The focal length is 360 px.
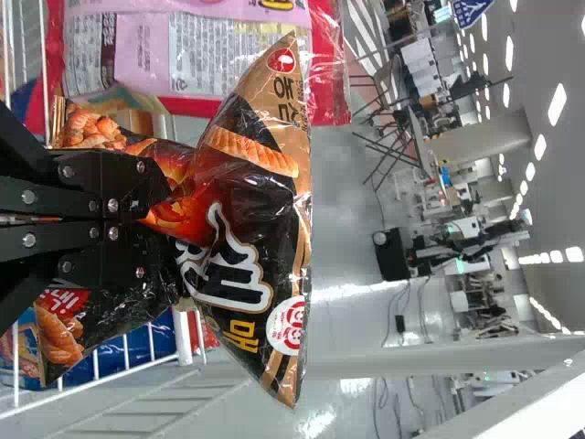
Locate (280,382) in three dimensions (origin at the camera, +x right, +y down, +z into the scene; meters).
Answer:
(-0.006, 0.066, 0.142)

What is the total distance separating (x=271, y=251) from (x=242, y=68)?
0.571 ft

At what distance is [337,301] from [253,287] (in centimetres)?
299.6

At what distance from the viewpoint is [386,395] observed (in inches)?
129.40

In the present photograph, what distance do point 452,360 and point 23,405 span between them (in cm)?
25.3

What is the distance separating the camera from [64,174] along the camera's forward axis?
0.372 feet

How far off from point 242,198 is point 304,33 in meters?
0.189

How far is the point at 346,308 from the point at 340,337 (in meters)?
0.294

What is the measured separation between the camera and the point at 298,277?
0.142 metres

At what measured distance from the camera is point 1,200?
93 millimetres

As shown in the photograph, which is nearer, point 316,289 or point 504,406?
point 504,406

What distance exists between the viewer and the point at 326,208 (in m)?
3.284

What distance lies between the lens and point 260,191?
14.1 cm

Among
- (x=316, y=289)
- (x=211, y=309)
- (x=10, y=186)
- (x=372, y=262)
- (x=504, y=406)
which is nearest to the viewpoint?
(x=10, y=186)

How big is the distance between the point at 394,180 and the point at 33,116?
5.011 metres

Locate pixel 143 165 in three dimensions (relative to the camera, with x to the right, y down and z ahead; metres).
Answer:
(-0.061, -0.021, 0.144)

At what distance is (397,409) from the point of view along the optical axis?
3.416m

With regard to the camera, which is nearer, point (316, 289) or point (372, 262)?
point (316, 289)

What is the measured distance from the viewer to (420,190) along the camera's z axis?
5.401 m

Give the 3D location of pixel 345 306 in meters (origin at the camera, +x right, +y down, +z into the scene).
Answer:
(0.430, 0.781, 3.140)

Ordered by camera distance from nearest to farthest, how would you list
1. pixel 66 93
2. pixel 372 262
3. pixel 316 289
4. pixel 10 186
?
pixel 10 186 → pixel 66 93 → pixel 316 289 → pixel 372 262

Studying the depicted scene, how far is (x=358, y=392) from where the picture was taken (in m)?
2.859

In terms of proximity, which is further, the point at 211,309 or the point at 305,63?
the point at 305,63
